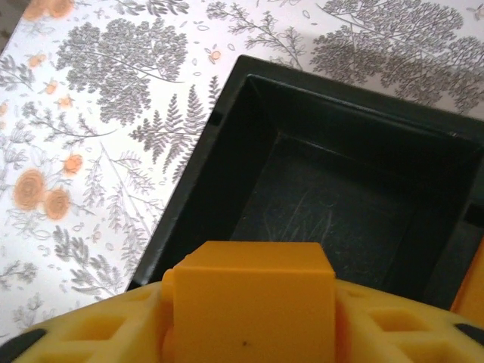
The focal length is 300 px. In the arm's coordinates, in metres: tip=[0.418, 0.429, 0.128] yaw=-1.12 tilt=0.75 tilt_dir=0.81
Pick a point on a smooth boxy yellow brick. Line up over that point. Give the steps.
Smooth boxy yellow brick: at (249, 292)
Going straight down, the gripper lands at: (248, 293)
Gap right in the image ≈ 0.008 m
Gap up in the image ≈ 0.004 m
Image right, in the arm's axes = (cos(yaw), sin(yaw)) = (cos(-1.12), sin(-1.12)) = (0.436, -0.900)
Image up, in the arm's axes = (-sin(yaw), cos(yaw)) = (0.900, 0.436)
Move = gap right × image right + gap up × image up = 0.008 × (0.436, -0.900) + 0.004 × (0.900, 0.436) = (0.007, -0.005) m
Goal = tip + move = (0.418, 0.429) + (0.007, -0.005) = (0.425, 0.424) m
Distance to move = √(0.007² + (-0.005)²) = 0.009 m
Lined up before moving (within 0.02 m)? 0.009 < 0.02, so yes
